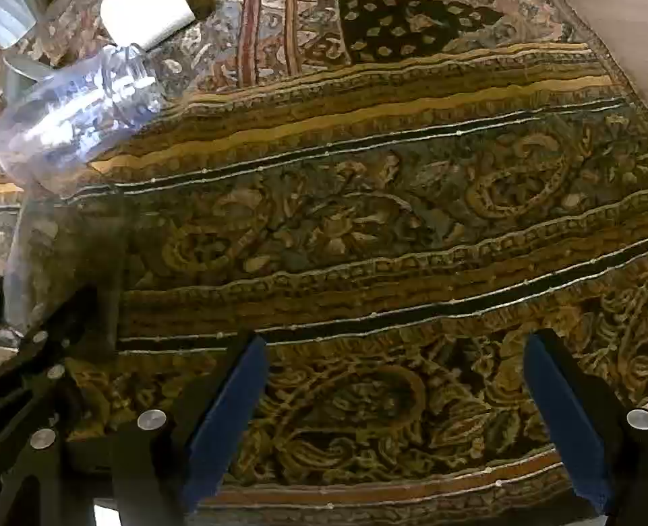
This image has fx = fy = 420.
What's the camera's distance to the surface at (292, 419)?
Approximately 19 centimeters.
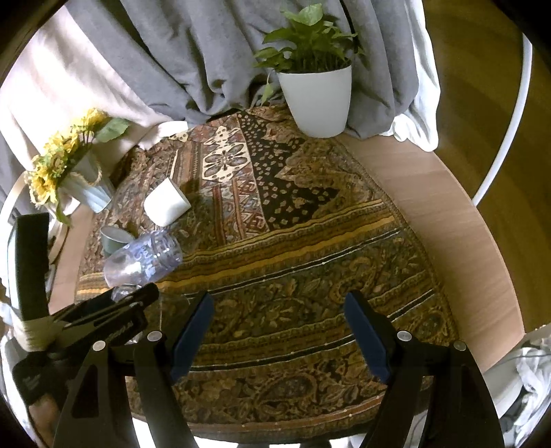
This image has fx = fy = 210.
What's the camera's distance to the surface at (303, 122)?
Approximately 38 centimeters.
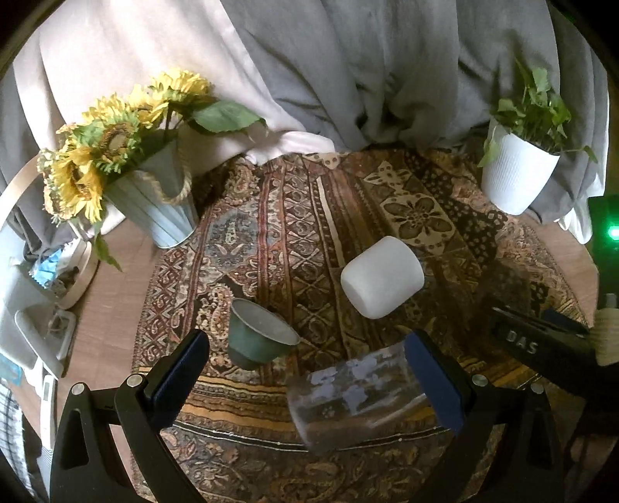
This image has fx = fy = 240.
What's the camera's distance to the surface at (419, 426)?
Approximately 16 centimeters.
